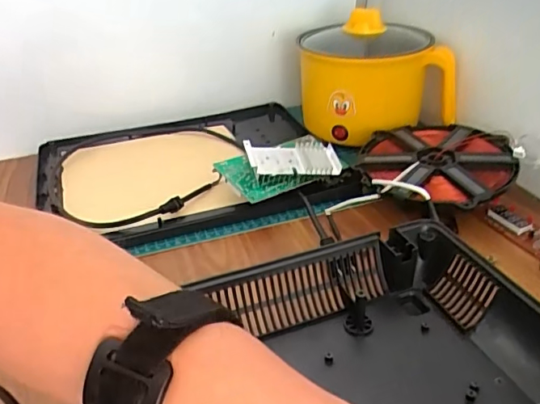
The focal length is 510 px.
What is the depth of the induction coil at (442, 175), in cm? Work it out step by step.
Edges: (367, 143), (515, 179)
Physical span ≈ 16.5 cm
Span in the image = √((515 - 367)² + (179 - 143)²) = 152 px
Depth = focal length × physical span / span in the image = 510 × 16.5 / 152 = 55.4 cm
